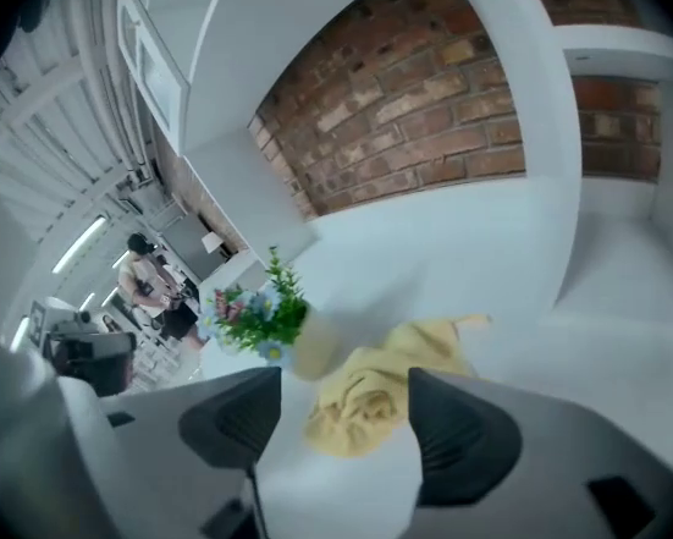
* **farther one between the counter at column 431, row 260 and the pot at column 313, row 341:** counter
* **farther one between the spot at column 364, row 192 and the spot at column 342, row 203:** spot at column 342, row 203
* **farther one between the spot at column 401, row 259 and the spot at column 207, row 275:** spot at column 207, row 275
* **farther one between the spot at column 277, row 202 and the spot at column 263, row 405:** spot at column 277, row 202
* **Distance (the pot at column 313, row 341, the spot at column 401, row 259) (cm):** 26.0
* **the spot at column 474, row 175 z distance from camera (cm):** 33.1
